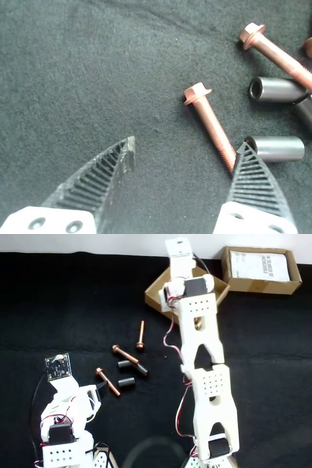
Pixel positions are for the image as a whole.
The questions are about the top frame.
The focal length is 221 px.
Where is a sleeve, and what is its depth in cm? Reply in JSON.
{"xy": [278, 147], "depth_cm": 14.6}
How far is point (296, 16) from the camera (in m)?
0.187
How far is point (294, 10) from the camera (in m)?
0.188
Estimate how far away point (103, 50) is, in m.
0.163
